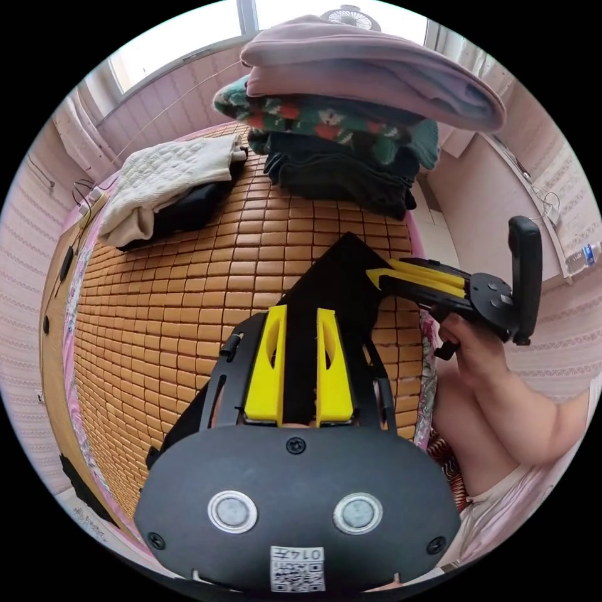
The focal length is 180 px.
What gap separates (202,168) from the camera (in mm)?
234

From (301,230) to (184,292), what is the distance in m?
0.23

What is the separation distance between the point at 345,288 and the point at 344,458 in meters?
0.22

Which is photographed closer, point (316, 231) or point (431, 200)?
point (316, 231)

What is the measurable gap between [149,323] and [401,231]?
1.589 ft

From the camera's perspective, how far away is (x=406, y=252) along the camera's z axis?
261mm

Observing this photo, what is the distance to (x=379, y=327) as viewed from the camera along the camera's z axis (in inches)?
9.56

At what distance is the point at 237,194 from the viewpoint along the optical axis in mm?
296

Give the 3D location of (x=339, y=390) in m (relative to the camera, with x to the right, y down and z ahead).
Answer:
(0.015, 0.035, 0.069)

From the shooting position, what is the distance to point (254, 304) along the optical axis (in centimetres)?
25.1

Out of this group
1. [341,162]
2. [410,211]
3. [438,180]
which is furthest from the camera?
[438,180]

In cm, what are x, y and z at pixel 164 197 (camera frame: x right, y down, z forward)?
(-24.0, -18.6, 21.0)

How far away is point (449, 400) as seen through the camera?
0.705 ft

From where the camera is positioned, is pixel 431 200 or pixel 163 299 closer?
pixel 163 299

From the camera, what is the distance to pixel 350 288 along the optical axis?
24.1 cm

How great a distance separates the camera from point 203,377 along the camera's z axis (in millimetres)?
232

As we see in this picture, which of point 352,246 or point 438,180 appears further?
point 438,180

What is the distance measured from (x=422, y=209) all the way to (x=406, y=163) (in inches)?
47.61

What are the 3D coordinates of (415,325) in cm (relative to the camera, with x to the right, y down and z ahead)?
(17.2, 2.9, 24.2)

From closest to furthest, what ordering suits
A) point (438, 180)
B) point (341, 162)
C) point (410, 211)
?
point (341, 162), point (410, 211), point (438, 180)

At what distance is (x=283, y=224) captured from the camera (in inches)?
10.92

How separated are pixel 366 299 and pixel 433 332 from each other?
0.443ft

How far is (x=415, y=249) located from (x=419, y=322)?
0.12 m
